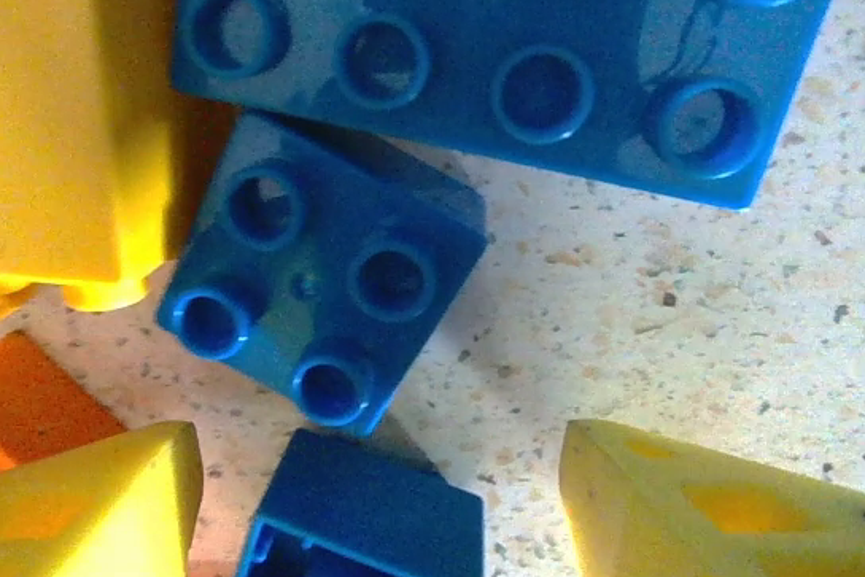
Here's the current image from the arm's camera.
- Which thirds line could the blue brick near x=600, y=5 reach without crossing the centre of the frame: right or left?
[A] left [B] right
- [B]
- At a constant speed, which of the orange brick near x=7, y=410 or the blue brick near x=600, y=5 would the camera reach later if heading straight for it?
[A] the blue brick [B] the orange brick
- [B]
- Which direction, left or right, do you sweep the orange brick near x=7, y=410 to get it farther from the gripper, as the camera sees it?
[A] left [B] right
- [A]
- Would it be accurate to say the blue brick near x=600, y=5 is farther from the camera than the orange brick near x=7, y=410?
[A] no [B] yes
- [A]
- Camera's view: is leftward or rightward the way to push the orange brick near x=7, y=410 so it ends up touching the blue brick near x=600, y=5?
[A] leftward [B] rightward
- [B]
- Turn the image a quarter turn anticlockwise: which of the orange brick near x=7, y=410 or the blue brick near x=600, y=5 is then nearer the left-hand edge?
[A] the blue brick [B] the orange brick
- [A]
